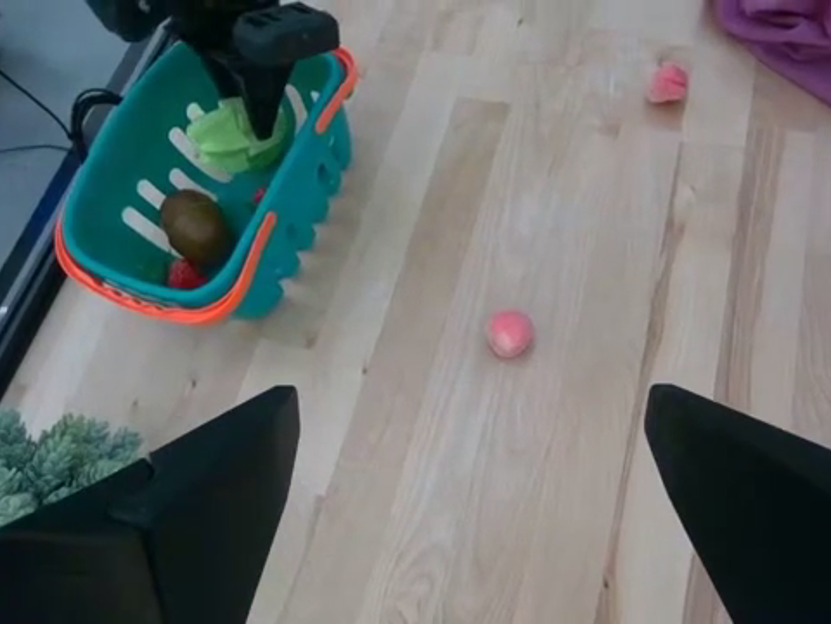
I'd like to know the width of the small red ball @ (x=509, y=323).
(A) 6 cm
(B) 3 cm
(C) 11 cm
B
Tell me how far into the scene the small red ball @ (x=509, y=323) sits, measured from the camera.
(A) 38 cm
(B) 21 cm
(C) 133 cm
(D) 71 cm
A
